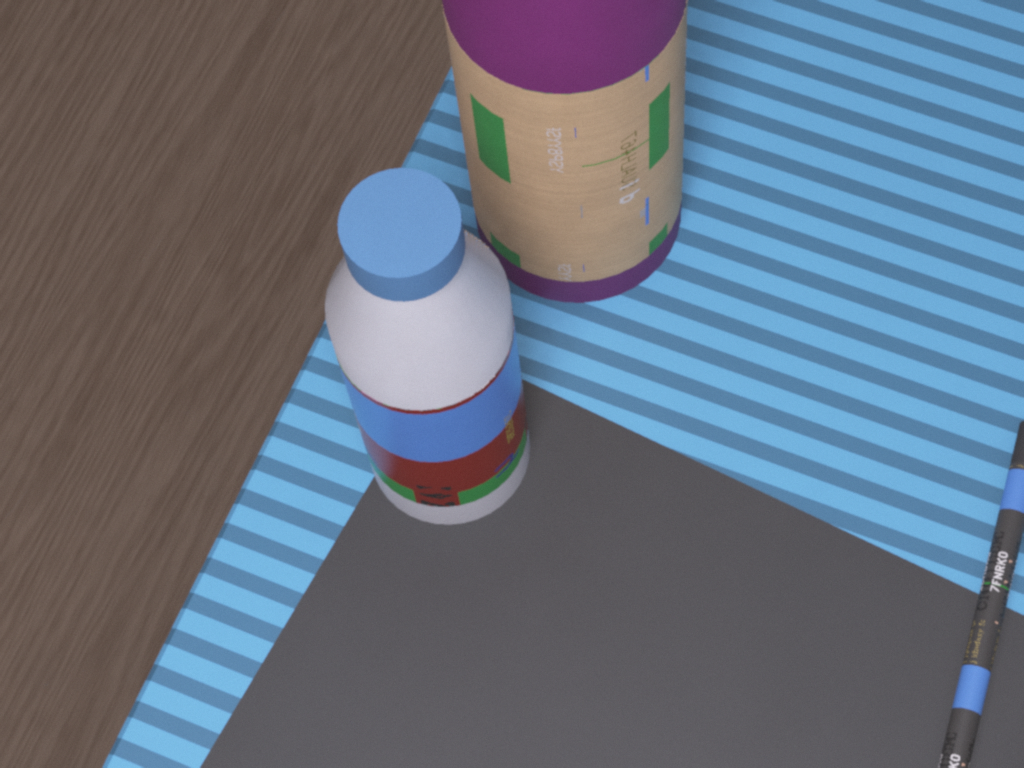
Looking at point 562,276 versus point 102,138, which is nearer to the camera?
point 562,276

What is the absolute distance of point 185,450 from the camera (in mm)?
1661

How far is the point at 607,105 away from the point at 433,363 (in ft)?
0.277

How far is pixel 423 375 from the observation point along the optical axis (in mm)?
548

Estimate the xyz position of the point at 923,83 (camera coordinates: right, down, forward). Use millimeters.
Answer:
(133, -97, 696)

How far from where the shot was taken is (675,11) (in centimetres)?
55.4

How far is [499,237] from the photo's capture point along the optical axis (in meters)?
0.652

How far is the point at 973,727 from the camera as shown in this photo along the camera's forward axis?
602mm

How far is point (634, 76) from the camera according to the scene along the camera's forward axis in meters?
0.561

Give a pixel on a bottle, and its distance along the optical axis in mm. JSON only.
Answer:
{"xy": [427, 350], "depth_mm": 542}

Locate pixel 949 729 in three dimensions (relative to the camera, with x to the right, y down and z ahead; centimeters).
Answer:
(12.2, 9.7, 60.3)

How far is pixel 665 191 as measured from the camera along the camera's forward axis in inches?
24.98

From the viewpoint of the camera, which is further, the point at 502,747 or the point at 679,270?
the point at 679,270

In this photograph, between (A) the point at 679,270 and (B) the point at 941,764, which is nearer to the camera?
(B) the point at 941,764

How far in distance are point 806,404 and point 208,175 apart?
1.169m

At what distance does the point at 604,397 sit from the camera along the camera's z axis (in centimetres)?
65.8

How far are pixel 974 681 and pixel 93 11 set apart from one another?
1.376 meters

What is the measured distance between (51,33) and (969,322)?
4.290 feet
